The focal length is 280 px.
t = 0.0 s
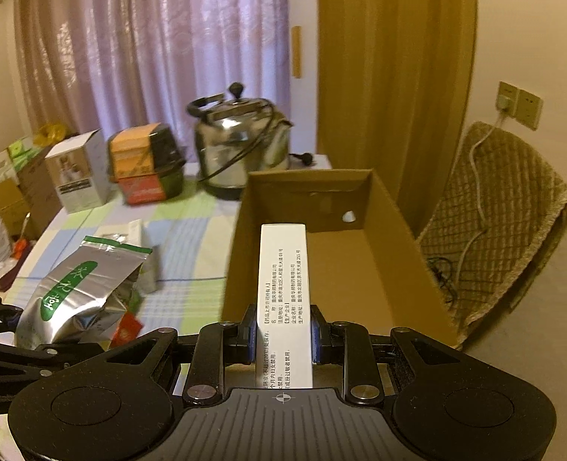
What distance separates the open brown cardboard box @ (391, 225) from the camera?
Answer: 0.369 m
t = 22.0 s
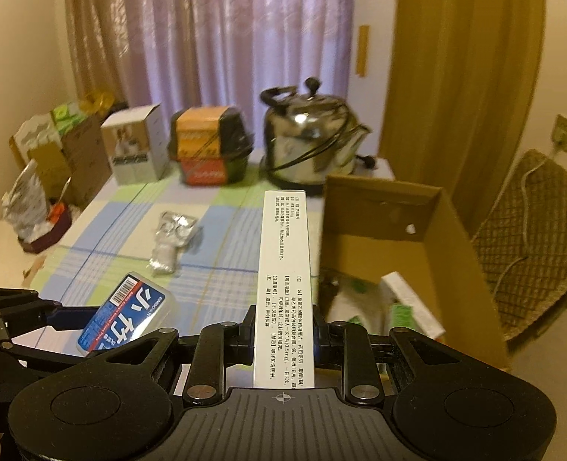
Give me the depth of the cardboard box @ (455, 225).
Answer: 0.364 m
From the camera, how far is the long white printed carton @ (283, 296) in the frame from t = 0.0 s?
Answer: 0.122 m
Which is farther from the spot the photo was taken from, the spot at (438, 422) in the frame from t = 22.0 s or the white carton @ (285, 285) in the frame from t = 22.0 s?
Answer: the white carton @ (285, 285) in the frame from t = 22.0 s
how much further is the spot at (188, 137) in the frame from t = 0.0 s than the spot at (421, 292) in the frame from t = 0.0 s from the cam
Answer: 1.253 m
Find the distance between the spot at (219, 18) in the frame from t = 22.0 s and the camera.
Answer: 1.158 m
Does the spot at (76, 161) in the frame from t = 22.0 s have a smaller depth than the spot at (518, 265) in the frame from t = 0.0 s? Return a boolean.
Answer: false
